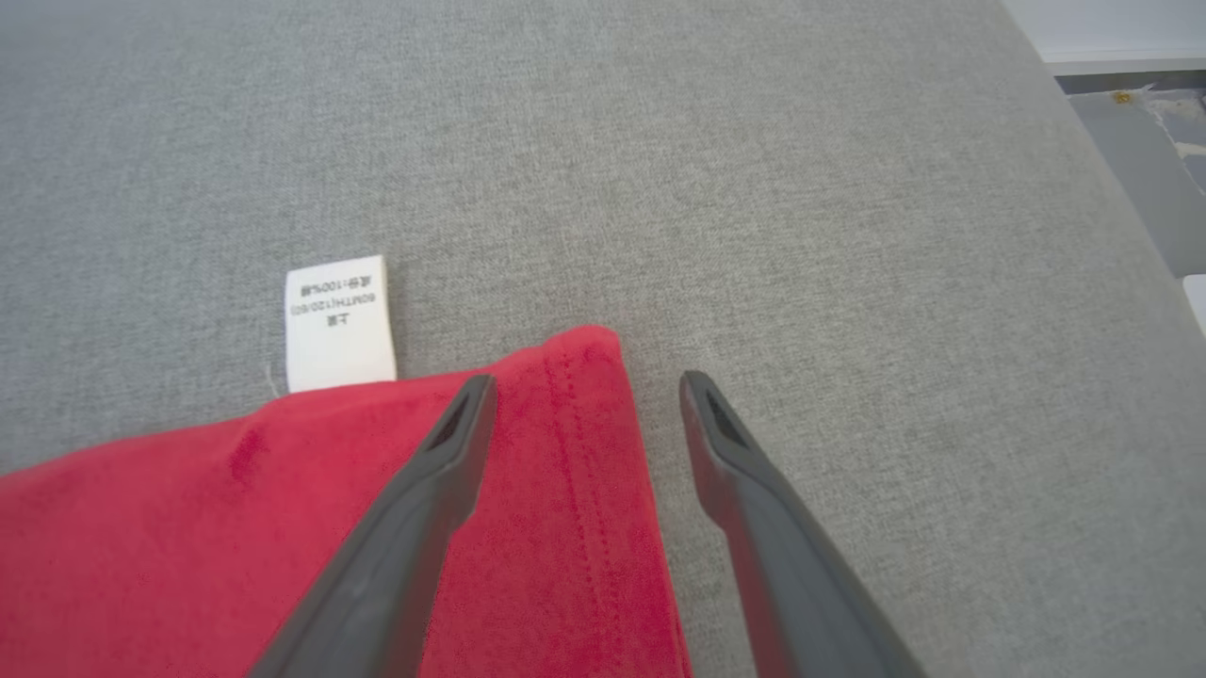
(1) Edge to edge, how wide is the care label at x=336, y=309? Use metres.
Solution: 0.026m.
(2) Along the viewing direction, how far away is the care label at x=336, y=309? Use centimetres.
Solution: 11.5cm.
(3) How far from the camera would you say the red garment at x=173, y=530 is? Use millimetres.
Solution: 98mm.
